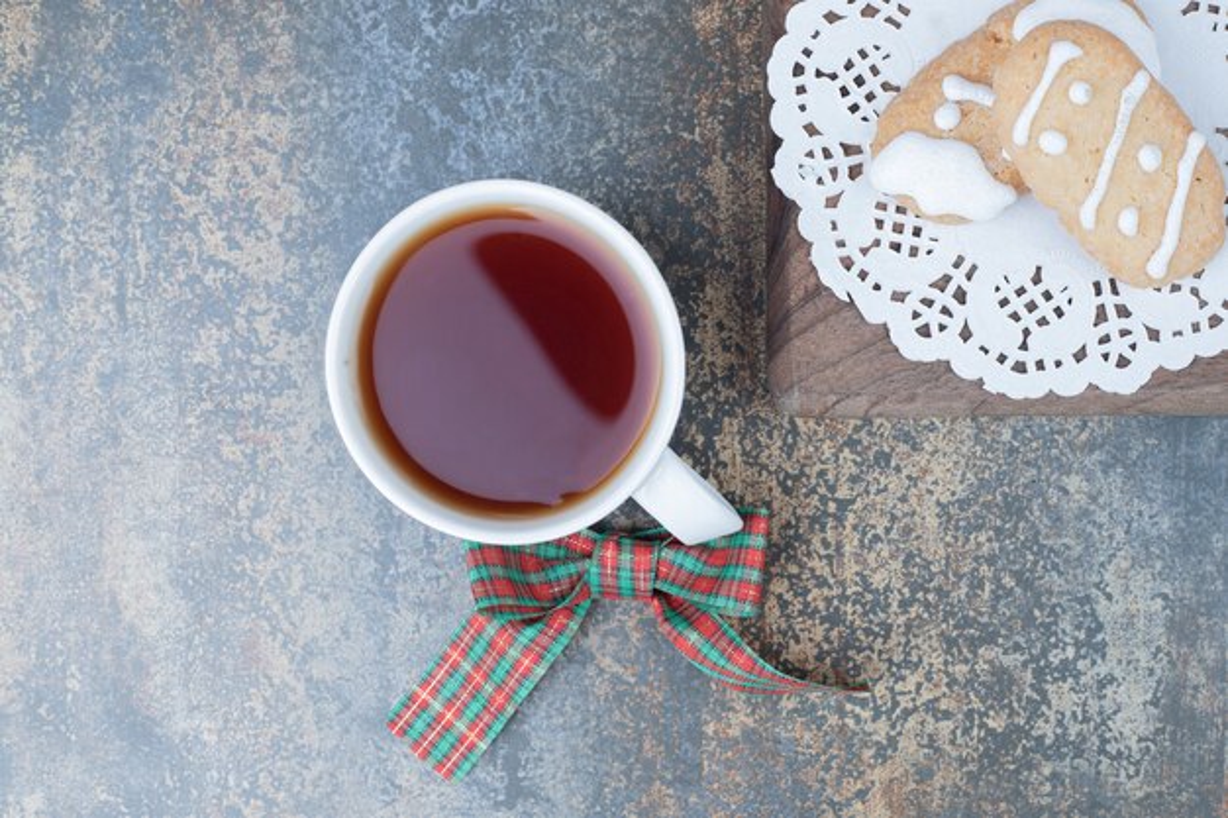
depth of the plaid ribbon bow located at (554, 616)
[A] 77 cm [B] 121 cm [C] 49 cm [D] 31 cm
-> C
Find the distance between the plaid ribbon bow located at (554, 616) and the ribbon tail located at (724, 652).
[A] 2 cm [B] 5 cm
-> B
please estimate depth for the decorated cookie located at (1111, 152)
[A] 84 cm [B] 41 cm
-> B
